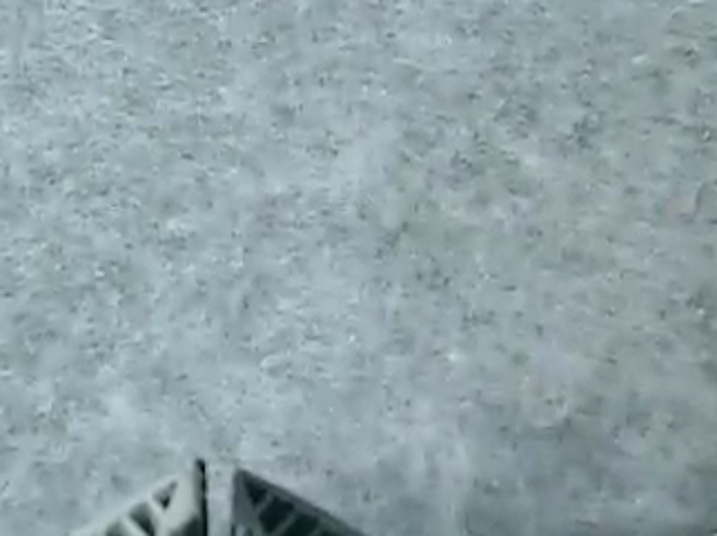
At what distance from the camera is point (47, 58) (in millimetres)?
225

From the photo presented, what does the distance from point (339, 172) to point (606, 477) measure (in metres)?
0.082

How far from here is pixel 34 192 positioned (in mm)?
206

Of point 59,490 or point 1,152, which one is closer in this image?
point 59,490

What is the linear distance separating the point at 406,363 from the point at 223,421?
0.119 feet

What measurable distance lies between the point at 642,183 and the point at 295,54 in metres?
0.081

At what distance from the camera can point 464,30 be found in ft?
0.769

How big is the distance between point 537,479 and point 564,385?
0.020 metres

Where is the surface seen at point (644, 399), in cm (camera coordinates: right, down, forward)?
(5.4, 2.5, 19.0)

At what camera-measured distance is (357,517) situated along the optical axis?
0.173 metres

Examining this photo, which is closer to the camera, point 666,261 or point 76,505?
point 76,505

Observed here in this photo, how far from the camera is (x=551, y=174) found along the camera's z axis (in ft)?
0.707

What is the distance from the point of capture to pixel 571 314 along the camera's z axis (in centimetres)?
19.9

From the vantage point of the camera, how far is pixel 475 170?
215mm

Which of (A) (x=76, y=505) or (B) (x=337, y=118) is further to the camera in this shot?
(B) (x=337, y=118)

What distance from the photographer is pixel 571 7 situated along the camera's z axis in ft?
0.785

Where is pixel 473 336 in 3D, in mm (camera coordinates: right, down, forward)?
(22, 13, 194)

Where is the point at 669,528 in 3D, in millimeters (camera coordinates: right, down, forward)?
(55, 46, 176)

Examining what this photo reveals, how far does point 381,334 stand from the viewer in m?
0.193
